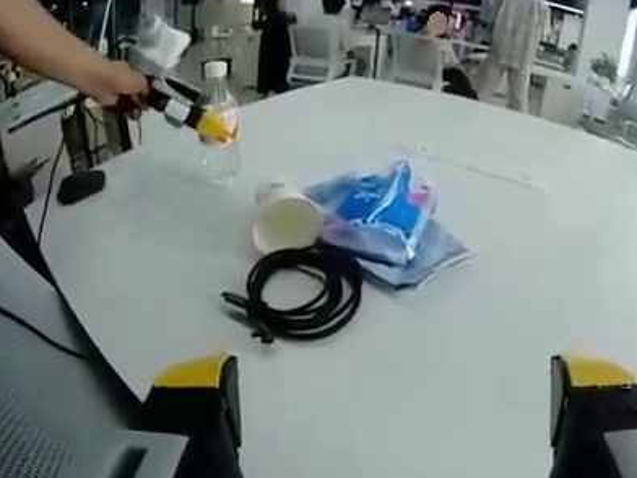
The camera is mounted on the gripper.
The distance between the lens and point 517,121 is 84.6 centimeters.
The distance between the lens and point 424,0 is 268.3 centimeters.
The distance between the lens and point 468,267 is 34.4 centimeters.
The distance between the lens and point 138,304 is 30.9 centimeters.
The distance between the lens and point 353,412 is 22.4 centimeters.
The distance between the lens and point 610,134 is 178.3 centimeters.
